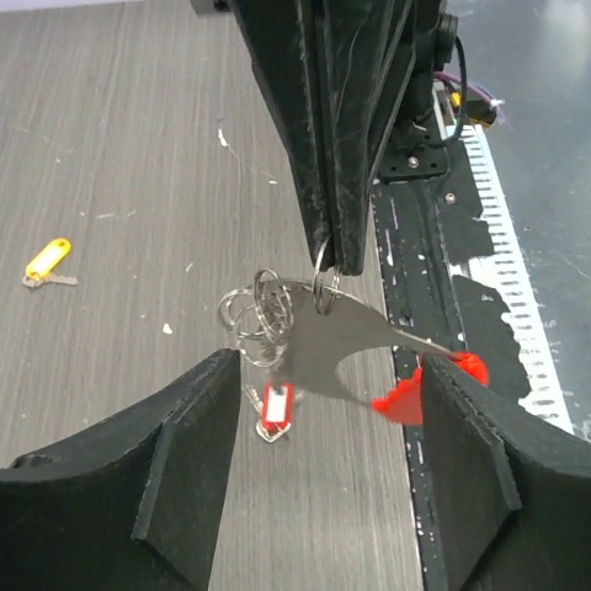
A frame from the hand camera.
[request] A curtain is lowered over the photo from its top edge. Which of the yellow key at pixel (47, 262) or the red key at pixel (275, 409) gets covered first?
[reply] the yellow key
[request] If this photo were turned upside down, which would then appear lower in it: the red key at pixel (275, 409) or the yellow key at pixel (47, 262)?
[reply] the yellow key
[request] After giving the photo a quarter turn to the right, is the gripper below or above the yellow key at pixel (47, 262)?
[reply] below
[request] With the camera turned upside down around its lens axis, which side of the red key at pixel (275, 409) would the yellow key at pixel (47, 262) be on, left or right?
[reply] right
